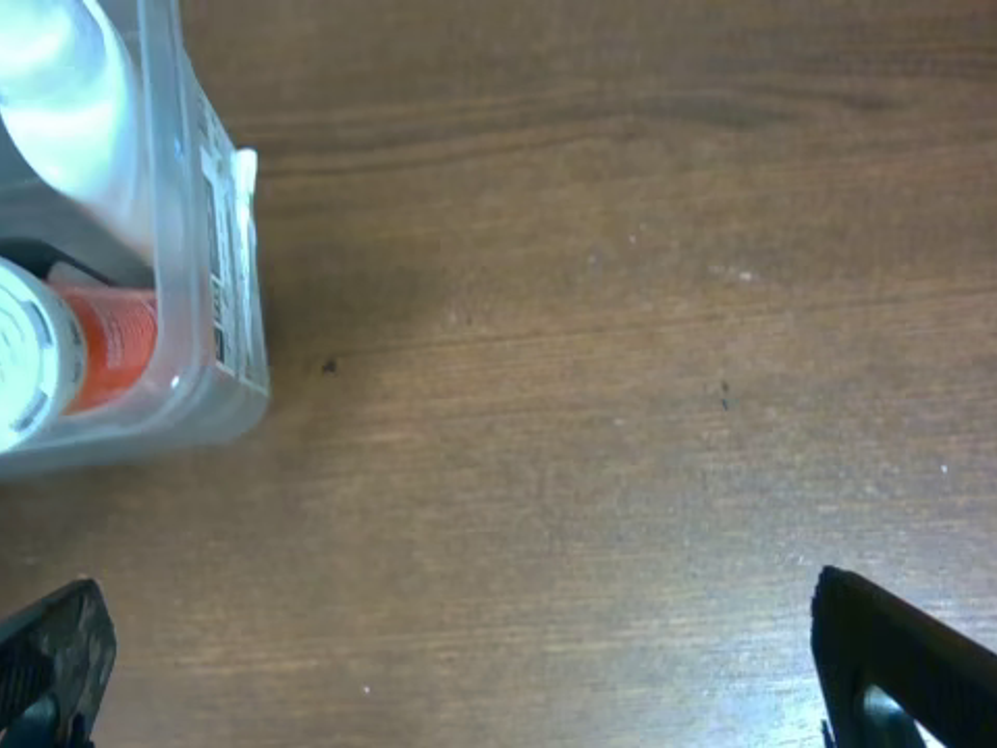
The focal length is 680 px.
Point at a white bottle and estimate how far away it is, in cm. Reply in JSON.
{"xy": [40, 50], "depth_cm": 14.5}
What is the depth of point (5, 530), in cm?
24.3
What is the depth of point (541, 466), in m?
0.237
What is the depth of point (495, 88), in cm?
26.7
